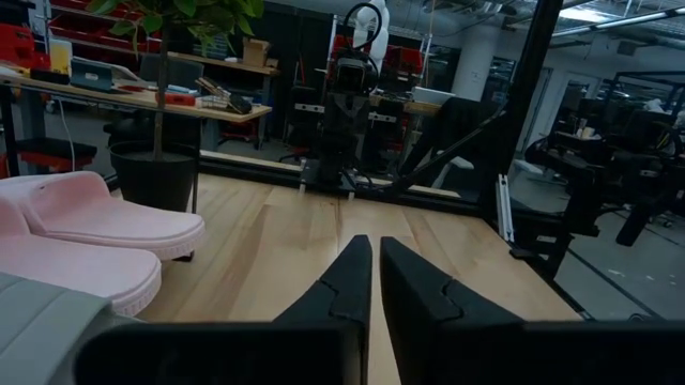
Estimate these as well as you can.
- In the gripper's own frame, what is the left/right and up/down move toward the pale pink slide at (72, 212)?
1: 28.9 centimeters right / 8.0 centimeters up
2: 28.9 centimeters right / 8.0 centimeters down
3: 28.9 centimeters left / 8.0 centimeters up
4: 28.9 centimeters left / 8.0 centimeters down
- 4: 28.9 centimeters left / 8.0 centimeters down
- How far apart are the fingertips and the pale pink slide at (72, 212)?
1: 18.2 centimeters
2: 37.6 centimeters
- 2: 37.6 centimeters
